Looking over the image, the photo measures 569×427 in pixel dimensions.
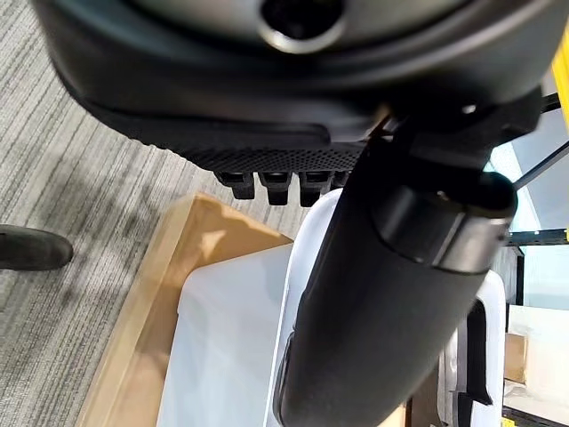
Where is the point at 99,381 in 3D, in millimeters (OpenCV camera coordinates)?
(-330, 259, 440)

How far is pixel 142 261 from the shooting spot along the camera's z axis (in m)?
0.498

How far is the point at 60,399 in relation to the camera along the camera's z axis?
1.382ft

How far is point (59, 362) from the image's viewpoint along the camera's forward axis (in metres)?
0.424

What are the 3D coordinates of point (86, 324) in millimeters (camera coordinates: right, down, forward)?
(-355, 167, 447)

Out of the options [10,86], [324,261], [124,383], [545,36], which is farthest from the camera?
[10,86]

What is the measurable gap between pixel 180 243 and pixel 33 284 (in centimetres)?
24.7

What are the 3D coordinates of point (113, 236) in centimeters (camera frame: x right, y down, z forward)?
(-32.5, 2.1, 47.1)

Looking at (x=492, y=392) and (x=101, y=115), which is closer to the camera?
(x=101, y=115)

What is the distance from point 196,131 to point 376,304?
0.059m

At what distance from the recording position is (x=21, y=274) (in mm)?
407

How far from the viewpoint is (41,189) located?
1.376 ft

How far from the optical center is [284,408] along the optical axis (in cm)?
9.7

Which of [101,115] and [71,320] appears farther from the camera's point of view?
[71,320]

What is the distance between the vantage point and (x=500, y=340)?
0.414 meters

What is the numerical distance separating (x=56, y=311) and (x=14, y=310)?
52 mm

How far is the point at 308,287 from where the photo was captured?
8.1 cm

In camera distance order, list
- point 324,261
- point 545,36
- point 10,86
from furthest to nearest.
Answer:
point 10,86 > point 324,261 > point 545,36

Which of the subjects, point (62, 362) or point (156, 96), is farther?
point (62, 362)

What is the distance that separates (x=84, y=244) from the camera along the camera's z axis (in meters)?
0.449

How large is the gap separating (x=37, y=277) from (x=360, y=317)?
0.554m

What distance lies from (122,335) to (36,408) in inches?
6.74

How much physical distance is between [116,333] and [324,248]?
53.1 centimetres
